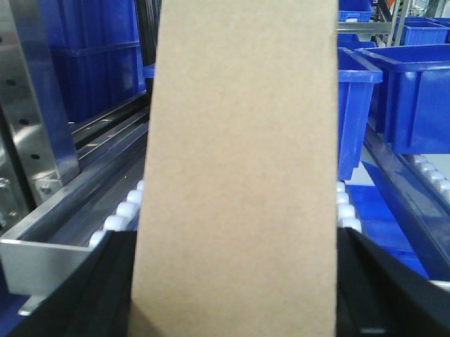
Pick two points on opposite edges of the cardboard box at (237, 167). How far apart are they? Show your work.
Actual span ≈ 4.7 cm
Edges: (146, 167), (336, 169)
Span in the image = √((336 − 146)² + (169 − 167)²) = 190 px
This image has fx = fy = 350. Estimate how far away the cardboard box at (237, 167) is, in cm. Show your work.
Depth = focal length × actual span / span in the image = 350 × 4.7 / 190 = 8.7 cm
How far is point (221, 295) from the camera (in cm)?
8.4
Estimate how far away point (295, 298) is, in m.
0.083
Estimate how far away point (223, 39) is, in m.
0.090
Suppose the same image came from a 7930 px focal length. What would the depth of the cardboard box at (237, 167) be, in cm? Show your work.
Depth = focal length × actual span / span in the image = 7930 × 4.7 / 190 = 196.2 cm
